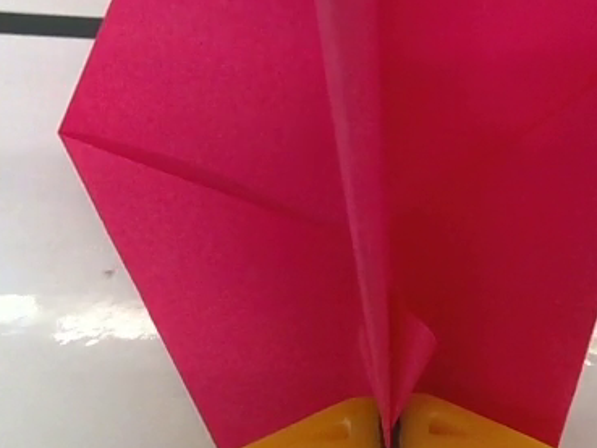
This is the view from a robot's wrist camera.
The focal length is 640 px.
Question: In this image, is the spot at (224, 185) over 4.9 cm away from the camera? (Y/N)
Answer: Y.

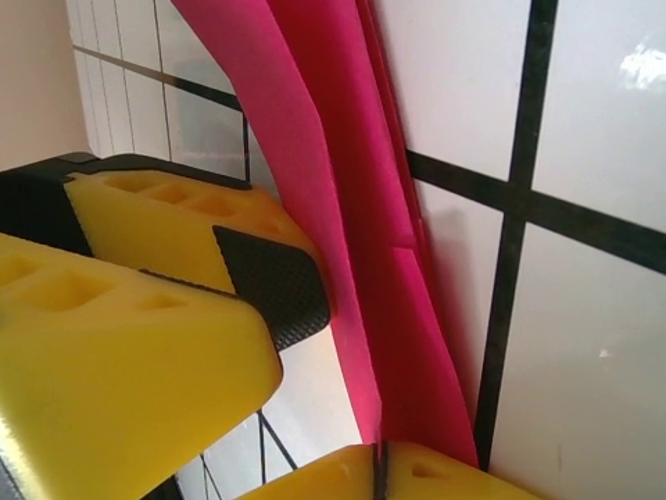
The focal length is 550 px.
Question: In this image, is the spot at (115, 118) over 50 cm away from the camera? (Y/N)
Answer: N.

